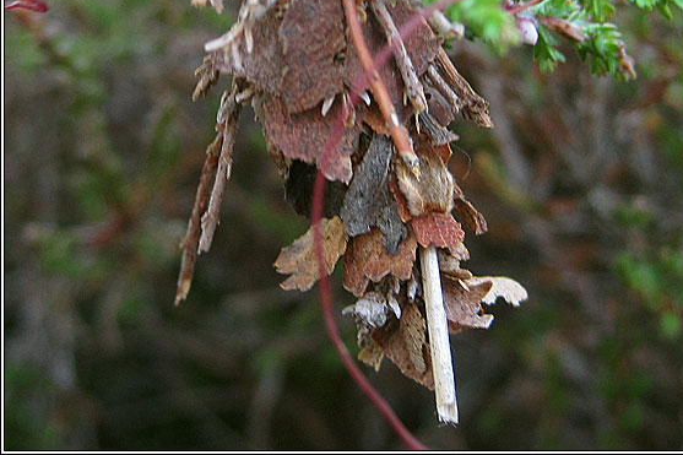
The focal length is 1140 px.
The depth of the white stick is 9 cm.
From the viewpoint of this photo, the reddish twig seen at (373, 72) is 9 cm away.
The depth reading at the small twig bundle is 9 cm.
